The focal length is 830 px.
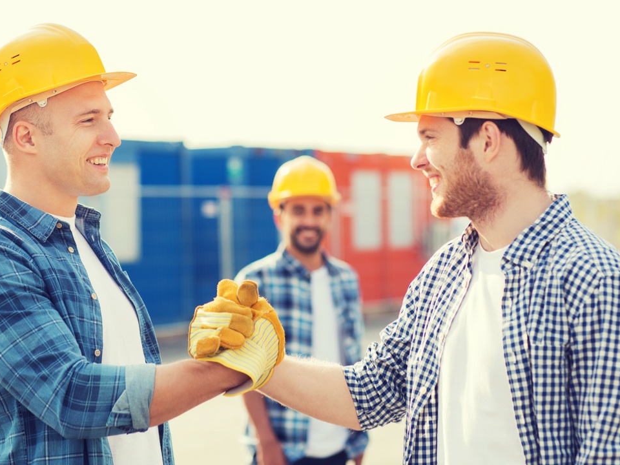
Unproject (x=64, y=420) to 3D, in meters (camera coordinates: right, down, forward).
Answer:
(-0.69, 0.52, 2.29)

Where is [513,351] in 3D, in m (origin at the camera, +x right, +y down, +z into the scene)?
(0.60, 0.35, 2.49)

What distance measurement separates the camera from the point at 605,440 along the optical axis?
7.44 ft

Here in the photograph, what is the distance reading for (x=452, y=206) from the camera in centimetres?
284

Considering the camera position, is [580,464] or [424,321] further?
[424,321]

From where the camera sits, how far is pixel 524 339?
248 cm

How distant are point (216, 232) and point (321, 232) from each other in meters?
9.02

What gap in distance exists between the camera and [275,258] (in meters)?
4.83

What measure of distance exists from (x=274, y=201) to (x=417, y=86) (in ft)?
8.17

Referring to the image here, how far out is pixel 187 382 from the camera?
2437 mm

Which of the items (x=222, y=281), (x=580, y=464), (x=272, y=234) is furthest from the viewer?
(x=272, y=234)

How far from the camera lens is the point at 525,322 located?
2499 mm

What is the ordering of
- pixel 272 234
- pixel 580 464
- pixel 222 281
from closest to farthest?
1. pixel 580 464
2. pixel 222 281
3. pixel 272 234

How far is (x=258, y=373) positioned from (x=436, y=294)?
722 mm

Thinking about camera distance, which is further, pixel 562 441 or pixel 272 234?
pixel 272 234

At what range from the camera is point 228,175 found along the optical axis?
46.3ft

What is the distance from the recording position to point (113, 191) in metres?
12.4

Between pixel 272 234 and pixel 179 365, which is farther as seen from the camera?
pixel 272 234

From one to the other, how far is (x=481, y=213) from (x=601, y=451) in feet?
2.88

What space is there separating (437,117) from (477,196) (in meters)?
0.31

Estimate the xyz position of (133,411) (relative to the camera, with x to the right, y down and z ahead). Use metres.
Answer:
(-0.50, 0.50, 2.33)

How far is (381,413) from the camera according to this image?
3060mm

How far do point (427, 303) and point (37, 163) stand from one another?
1435 millimetres
